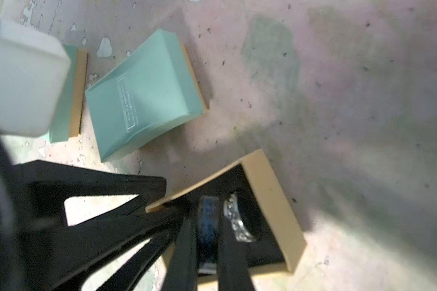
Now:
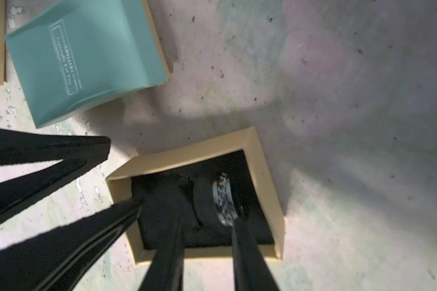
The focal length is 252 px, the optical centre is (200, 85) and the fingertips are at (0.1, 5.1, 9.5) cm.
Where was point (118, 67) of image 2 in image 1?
[165, 102]
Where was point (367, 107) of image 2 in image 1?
[384, 118]
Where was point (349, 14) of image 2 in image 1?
[349, 40]
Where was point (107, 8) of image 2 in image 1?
[158, 58]
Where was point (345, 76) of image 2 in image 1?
[357, 92]
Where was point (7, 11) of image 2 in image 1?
[86, 78]
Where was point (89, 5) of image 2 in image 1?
[145, 58]
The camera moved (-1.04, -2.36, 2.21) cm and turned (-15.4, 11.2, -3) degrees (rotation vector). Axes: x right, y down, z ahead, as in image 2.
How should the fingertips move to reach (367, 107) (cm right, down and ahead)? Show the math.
Same point in image 1: (384, 118)
Lens distortion: small
Corrected for the turn = (384, 118) rotated by (15.4, -11.2, 3) degrees = (317, 57)
Disparity in x = 317 - 367 = -50 px
Pixels from centre = 317 - 200 = 117 px
Depth = (focal length * move right - pixels from centre * move ahead) / disparity = (252 * (-1.04) - 117 * 2.21) / (-50) = (-262.08 - 258.57) / (-50) = -520.65 / (-50) = 10.4 cm
Right of the camera = (x - centre x) * depth / focal length = (367 - 200) * 10.4 / 252 = 6.9 cm
Down from the camera = (y - centre y) * depth / focal length = (107 - 85) * 10.4 / 252 = 0.9 cm
From the fingertips = (right, down, depth) - fingertips = (6.9, 0.9, 10.4) - (0.1, 5.1, 9.5) = (6.8, -4.2, 0.9) cm
If I closed now, would that point be between the fingertips? no
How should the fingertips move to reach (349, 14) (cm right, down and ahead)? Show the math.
Same point in image 1: (349, 40)
Lens distortion: small
Corrected for the turn = (349, 40) rotated by (15.4, -11.2, 3) degrees = (301, -21)
Disparity in x = 301 - 349 = -48 px
Pixels from centre = 301 - 200 = 101 px
Depth = (focal length * move right - pixels from centre * move ahead) / disparity = (252 * (-1.04) - 101 * 2.21) / (-48) = (-262.08 - 223.21) / (-48) = -485.29 / (-48) = 10.1 cm
Right of the camera = (x - centre x) * depth / focal length = (349 - 200) * 10.1 / 252 = 6.0 cm
Down from the camera = (y - centre y) * depth / focal length = (14 - 85) * 10.1 / 252 = -2.8 cm
From the fingertips = (right, down, depth) - fingertips = (6.0, -2.8, 10.1) - (0.1, 5.1, 9.5) = (5.9, -7.9, 0.6) cm
If I closed now, would that point be between the fingertips? no
